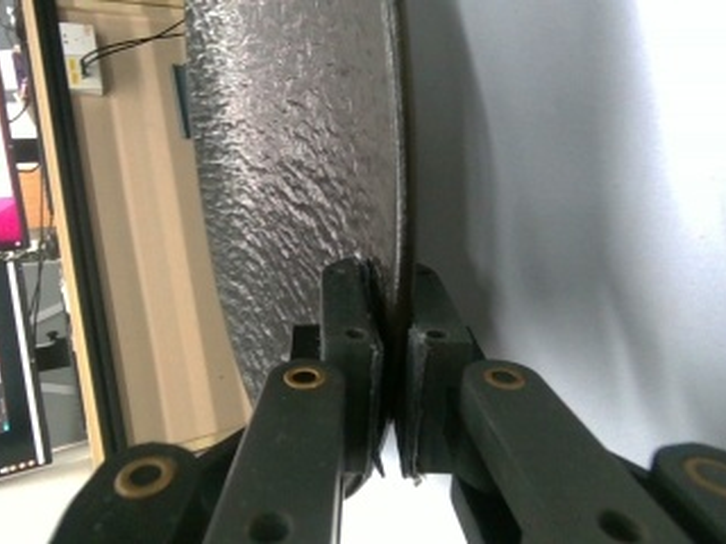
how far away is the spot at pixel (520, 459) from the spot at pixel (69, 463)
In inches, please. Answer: about 62.9 in
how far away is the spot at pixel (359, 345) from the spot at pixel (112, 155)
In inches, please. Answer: about 49.6 in
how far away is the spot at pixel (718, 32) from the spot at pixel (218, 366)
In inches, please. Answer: about 48.7 in
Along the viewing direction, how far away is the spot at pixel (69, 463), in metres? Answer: about 1.312 m
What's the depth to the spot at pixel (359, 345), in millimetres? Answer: about 80 mm
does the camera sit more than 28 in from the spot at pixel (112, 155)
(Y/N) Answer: Y
